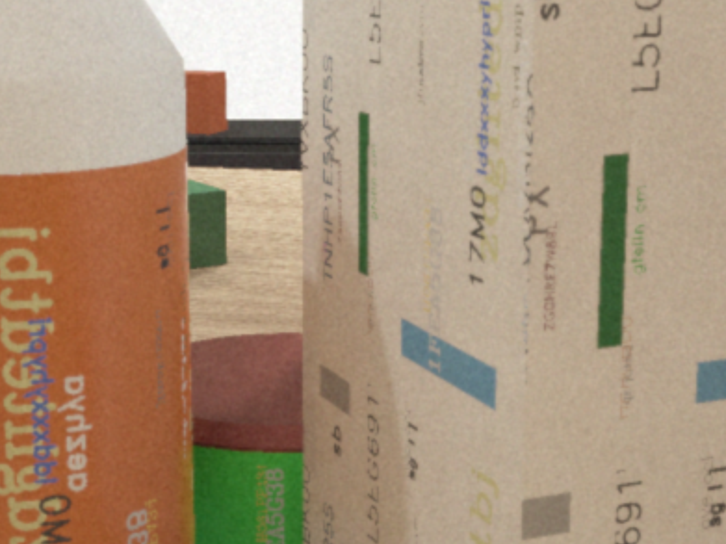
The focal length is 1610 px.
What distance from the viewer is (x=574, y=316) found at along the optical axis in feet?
0.834

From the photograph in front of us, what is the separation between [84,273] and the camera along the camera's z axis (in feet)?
0.965

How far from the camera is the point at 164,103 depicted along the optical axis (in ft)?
0.995

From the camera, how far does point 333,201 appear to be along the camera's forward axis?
0.317 m

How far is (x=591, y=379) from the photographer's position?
25.8cm

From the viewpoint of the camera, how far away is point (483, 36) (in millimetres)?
255

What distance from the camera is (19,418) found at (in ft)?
0.970

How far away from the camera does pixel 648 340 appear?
261mm

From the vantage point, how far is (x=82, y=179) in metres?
0.290
